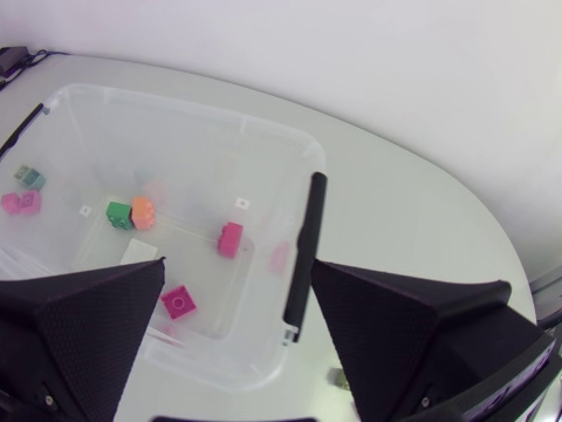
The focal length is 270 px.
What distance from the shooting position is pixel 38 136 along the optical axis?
176 mm

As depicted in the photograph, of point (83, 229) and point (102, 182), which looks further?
point (102, 182)

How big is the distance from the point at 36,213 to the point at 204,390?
1.156 feet

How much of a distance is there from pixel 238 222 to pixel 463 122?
489mm

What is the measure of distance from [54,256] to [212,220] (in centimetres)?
23.6

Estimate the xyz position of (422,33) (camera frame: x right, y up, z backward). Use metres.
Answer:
(0.253, 0.289, -0.330)

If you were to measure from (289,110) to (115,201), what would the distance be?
360 mm

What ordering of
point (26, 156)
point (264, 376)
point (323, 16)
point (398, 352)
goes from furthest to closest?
point (323, 16) → point (26, 156) → point (264, 376) → point (398, 352)

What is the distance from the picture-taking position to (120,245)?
0.299 metres

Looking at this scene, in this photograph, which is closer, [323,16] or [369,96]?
[323,16]

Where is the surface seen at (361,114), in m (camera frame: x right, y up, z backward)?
(0.171, 0.196, -0.511)

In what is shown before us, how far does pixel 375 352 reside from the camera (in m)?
0.066

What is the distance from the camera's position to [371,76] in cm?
43.5

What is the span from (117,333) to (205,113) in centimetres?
18.8

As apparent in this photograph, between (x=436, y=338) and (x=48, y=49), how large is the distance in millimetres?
1033

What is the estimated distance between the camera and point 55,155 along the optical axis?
0.215 m

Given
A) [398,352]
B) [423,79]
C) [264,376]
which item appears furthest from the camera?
[423,79]

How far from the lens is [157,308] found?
0.276m

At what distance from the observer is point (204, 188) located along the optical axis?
278mm

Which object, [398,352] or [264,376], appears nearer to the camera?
[398,352]

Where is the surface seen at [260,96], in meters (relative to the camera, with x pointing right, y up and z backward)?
(-0.037, 0.231, -0.505)

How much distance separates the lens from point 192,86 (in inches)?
18.95

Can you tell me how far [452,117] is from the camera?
1.439 ft
